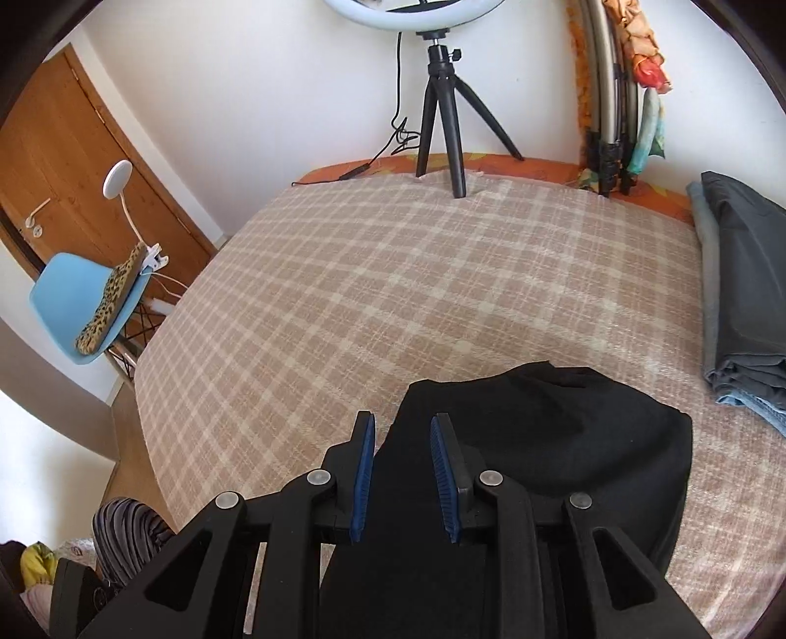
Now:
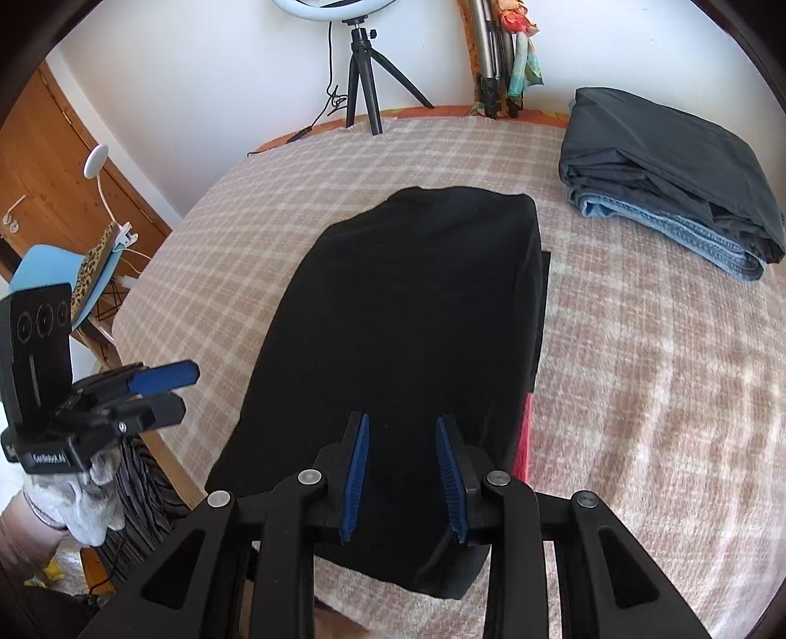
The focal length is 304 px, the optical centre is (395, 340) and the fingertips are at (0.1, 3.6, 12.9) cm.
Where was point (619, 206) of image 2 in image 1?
[754, 403]
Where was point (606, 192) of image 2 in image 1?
[750, 390]
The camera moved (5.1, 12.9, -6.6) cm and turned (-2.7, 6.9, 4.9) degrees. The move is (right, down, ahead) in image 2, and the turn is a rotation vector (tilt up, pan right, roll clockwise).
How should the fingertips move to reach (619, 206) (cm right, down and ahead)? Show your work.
Match in image 1: (754, 403)
Lens distortion: too large to triangulate
Depth by eye ≈ 18.4 cm
Right of the camera ≈ 18.7 cm
Down from the camera ≈ -11.2 cm
From the fingertips = (right, down, depth) - fingertips = (18.7, -11.2, 18.4) - (0.1, 3.6, 12.9) = (18.6, -14.8, 5.5) cm
Between the fingers? no
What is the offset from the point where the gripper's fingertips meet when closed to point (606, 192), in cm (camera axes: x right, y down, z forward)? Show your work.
Match in image 1: (750, 390)
Lens distortion: too large to triangulate
Depth by eye ≈ 18.1 cm
Right of the camera ≈ 17.3 cm
Down from the camera ≈ -12.0 cm
From the fingertips = (right, down, depth) - fingertips = (17.3, -12.0, 18.1) - (0.1, 3.6, 12.9) = (17.2, -15.6, 5.2) cm
Between the fingers? no
